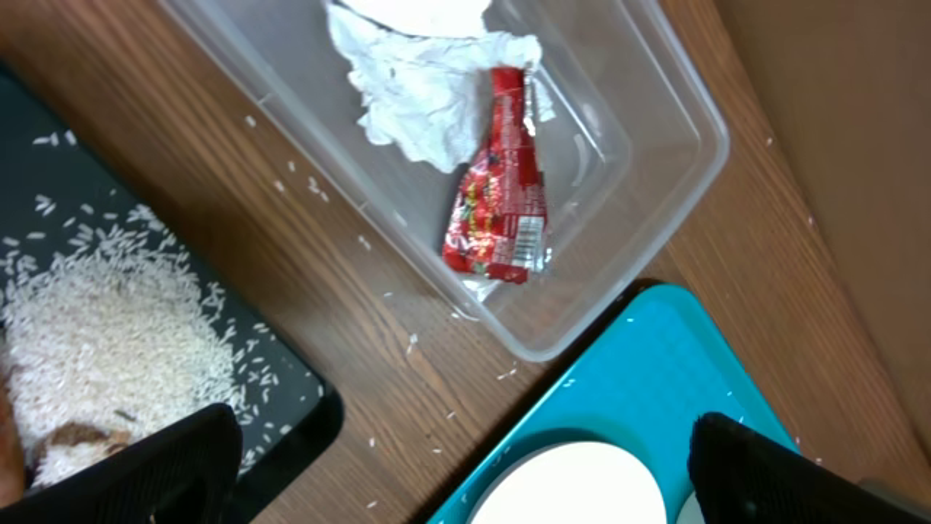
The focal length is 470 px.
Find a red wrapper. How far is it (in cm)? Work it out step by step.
Position in the image: (492, 246)
Edges: (488, 277), (526, 95)
Size in pixels = √((526 − 488)² + (277 − 95)²) = 186 px
Real size ≈ 11.6 cm
Distance = focal length × real size / size in pixels = 470 × 11.6 / 186 = 29.3 cm
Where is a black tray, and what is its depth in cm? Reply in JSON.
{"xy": [60, 172], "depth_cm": 24.6}
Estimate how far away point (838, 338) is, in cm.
48.9
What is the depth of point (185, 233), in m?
0.271
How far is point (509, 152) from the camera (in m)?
0.298
